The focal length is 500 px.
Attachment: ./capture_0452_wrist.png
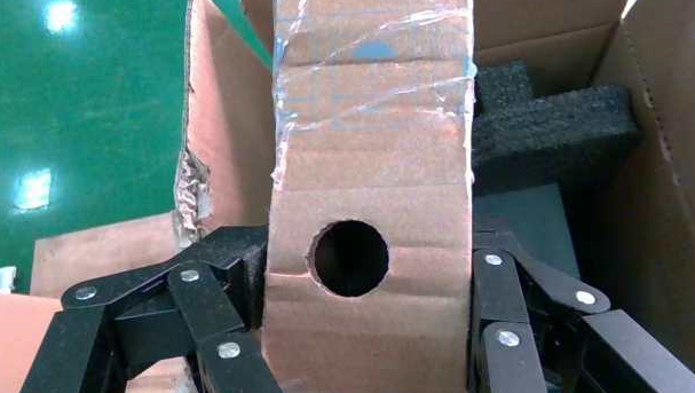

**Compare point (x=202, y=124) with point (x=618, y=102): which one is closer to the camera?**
point (x=202, y=124)

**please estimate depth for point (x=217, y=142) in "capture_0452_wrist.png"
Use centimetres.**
about 30.2 cm

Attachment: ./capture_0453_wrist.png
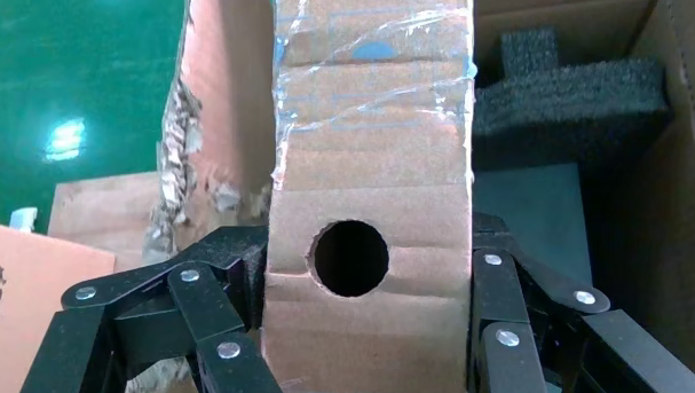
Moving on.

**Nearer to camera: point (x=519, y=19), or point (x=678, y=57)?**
point (x=678, y=57)

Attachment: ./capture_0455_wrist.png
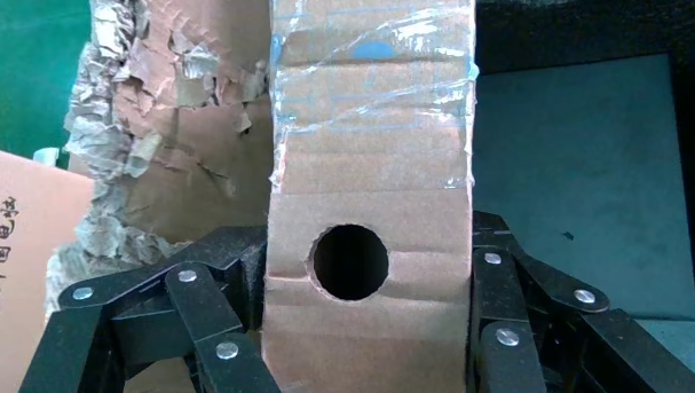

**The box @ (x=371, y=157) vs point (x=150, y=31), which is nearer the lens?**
the box @ (x=371, y=157)

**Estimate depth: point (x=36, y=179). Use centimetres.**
about 87.2 cm

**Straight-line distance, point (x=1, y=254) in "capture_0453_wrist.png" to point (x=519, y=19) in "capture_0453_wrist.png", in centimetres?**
about 91.6 cm

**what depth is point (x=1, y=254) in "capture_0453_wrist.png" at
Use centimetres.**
about 87.2 cm

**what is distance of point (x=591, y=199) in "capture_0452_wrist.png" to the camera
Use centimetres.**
about 49.0 cm

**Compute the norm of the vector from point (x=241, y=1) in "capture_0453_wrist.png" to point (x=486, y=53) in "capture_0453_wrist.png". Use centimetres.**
about 21.3 cm

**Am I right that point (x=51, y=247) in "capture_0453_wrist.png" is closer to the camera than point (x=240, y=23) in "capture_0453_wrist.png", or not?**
no

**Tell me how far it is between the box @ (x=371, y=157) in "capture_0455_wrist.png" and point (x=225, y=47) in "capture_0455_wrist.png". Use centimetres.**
about 12.3 cm

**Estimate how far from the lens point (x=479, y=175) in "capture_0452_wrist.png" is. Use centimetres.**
about 43.0 cm

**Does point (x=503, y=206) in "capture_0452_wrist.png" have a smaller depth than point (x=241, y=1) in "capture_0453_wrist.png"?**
no

